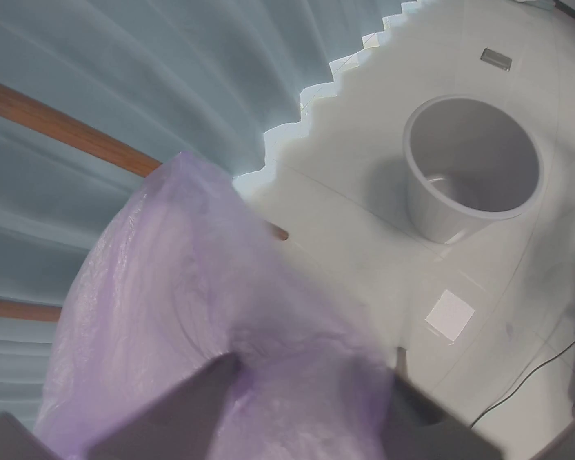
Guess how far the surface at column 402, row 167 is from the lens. 51.3 centimetres
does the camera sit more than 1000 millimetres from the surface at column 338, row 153 No
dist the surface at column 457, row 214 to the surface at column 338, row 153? 42.7 centimetres
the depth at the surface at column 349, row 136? 61.0 centimetres
